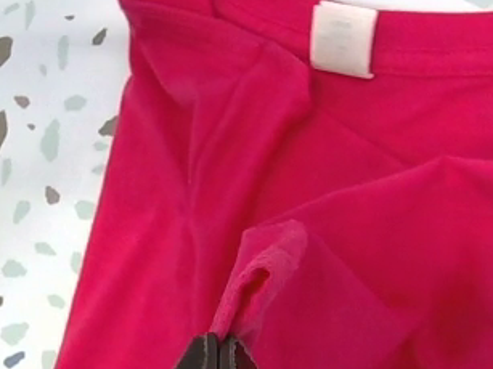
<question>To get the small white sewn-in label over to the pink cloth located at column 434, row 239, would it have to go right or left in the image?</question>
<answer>right</answer>
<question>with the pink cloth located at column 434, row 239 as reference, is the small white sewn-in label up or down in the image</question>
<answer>up</answer>
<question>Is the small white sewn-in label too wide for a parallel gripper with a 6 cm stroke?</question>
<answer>no</answer>
